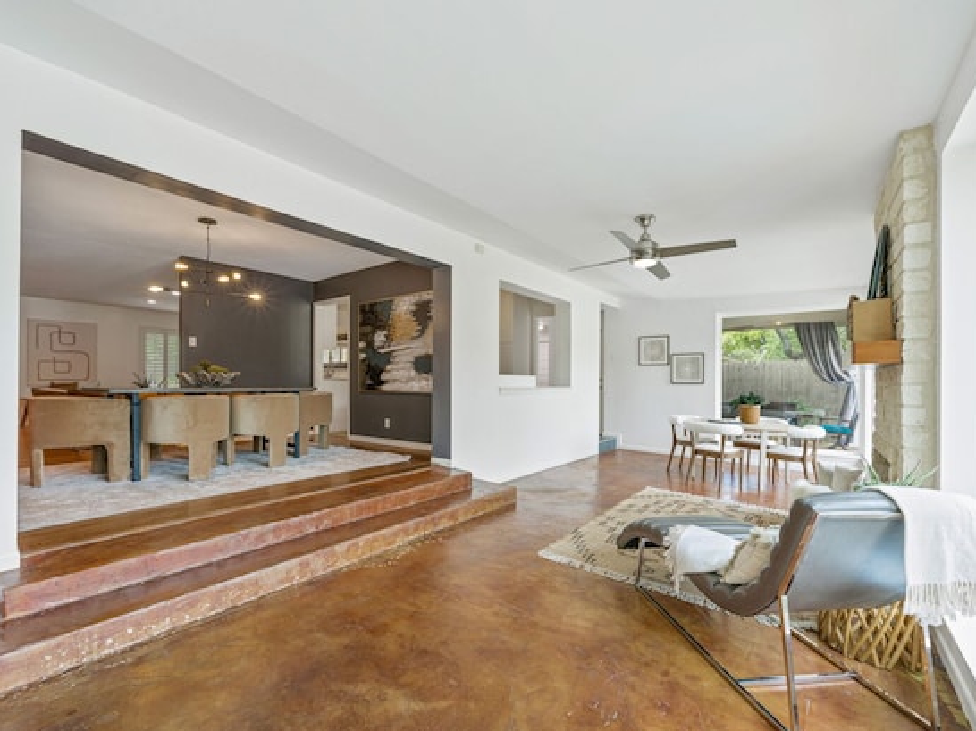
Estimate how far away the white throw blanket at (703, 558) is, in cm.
209.5
